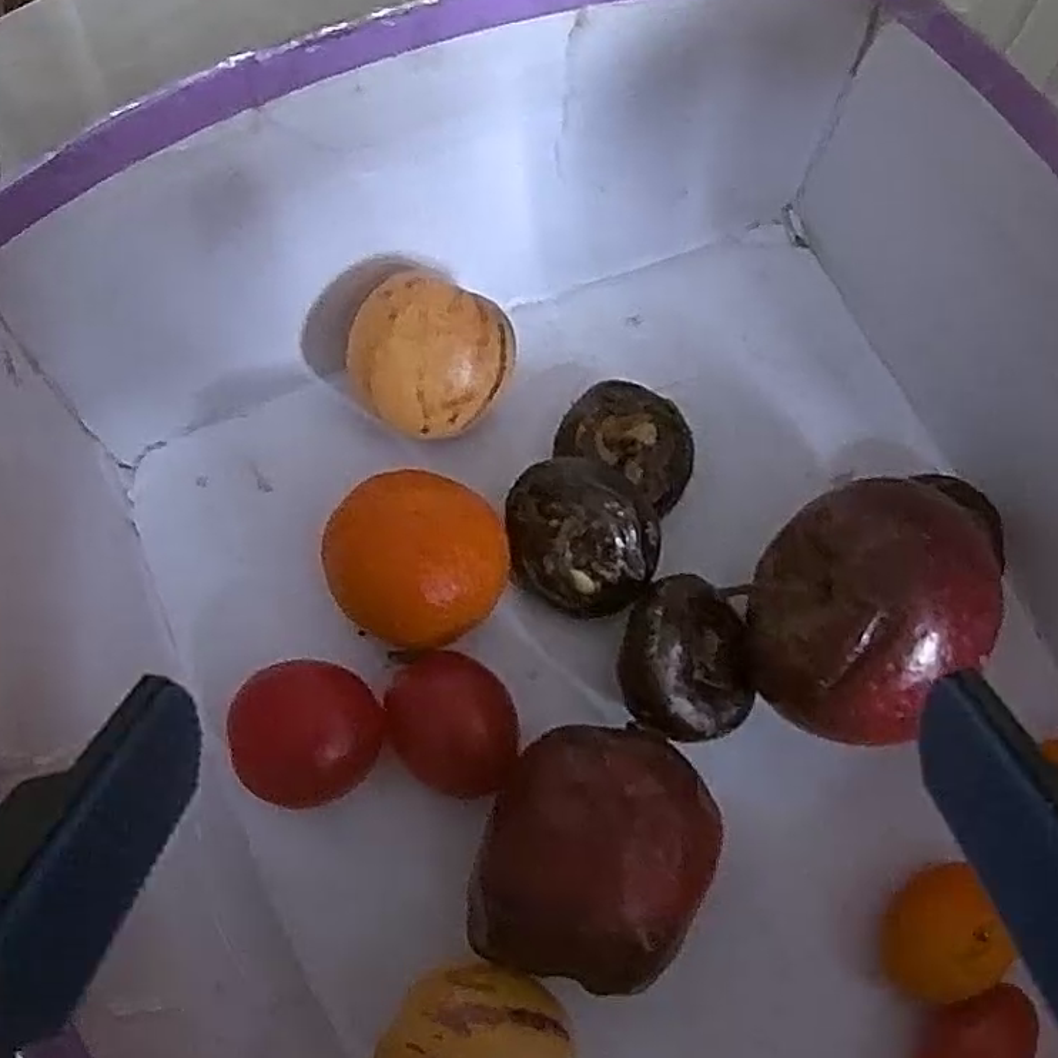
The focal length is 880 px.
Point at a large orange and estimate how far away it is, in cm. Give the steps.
Pixel: (415, 559)
Endpoints: (334, 512), (494, 608)
Size in pixels = √((494 - 334)² + (608 - 512)²) = 187 px
Physical size ≈ 4.4 cm
Distance = focal length × physical size / size in pixels = 880 × 4.4 / 187 = 20.7 cm
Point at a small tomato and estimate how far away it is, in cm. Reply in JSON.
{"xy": [977, 1050], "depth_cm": 17.3}
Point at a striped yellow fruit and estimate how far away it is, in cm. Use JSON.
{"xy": [475, 1044], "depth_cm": 14.9}
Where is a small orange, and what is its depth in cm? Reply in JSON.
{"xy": [943, 930], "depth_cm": 18.4}
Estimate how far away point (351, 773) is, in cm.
18.9
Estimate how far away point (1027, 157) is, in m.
0.187
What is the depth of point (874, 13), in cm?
20.6
